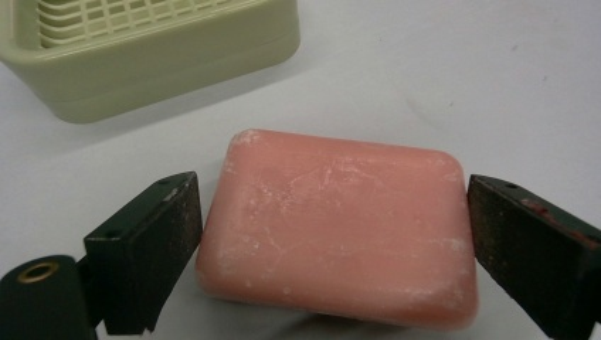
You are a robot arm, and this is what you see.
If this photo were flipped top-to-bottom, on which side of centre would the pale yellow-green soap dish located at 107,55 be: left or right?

left

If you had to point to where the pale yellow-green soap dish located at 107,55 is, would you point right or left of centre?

left

